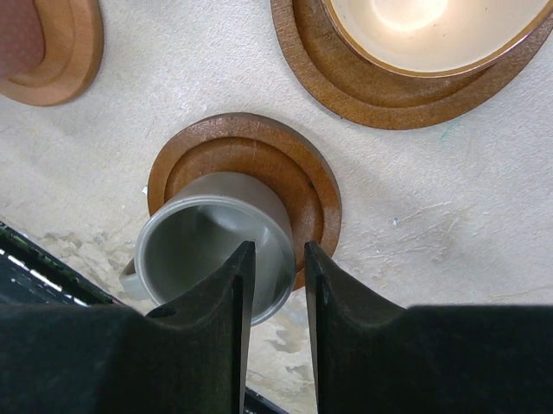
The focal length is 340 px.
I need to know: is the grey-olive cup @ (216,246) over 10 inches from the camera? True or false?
false
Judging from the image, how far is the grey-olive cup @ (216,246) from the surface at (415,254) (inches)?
4.3 inches
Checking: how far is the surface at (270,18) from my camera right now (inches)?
5.9 inches
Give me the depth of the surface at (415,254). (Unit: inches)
7.4 inches
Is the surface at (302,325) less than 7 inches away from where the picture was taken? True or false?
false
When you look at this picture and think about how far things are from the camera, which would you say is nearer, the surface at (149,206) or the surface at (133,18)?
the surface at (133,18)
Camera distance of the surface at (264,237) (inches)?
7.3 inches
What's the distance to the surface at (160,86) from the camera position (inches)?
6.8 inches
